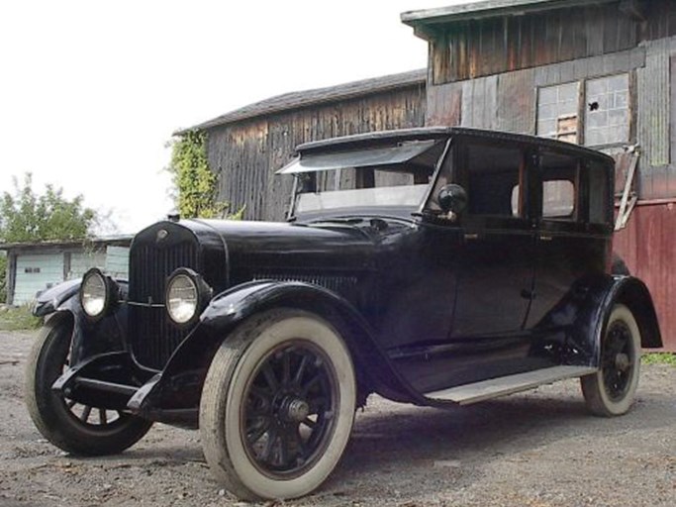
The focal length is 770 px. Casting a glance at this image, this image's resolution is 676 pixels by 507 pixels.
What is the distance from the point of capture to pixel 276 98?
20.8 meters

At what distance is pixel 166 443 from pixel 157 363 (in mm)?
1055

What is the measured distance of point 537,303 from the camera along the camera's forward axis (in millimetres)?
5531

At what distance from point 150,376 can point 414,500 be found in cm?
161

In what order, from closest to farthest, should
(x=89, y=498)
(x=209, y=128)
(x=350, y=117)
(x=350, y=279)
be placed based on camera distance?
(x=89, y=498) → (x=350, y=279) → (x=350, y=117) → (x=209, y=128)

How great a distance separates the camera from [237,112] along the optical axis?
64.8 feet

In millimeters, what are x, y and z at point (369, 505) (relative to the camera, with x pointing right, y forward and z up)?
(141, 3445, -1125)

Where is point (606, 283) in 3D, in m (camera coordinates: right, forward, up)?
(2.07, 5.95, -0.23)

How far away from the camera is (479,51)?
41.9 ft

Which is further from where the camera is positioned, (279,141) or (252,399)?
(279,141)

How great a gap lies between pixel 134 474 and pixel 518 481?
6.48 feet

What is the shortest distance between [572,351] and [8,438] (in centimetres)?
395

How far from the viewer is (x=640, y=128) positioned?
1084 cm

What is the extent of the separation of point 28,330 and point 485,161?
574 inches

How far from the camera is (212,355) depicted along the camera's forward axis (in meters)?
3.84

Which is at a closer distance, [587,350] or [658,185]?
[587,350]

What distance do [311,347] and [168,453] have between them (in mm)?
1454

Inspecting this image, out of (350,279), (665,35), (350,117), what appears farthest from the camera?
(350,117)

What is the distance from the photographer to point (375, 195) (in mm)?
5023

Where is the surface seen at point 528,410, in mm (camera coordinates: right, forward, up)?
(1551, 6297, -1281)

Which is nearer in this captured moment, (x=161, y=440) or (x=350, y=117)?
(x=161, y=440)

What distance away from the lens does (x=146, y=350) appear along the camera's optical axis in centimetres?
423

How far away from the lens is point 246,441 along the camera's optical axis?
11.5ft
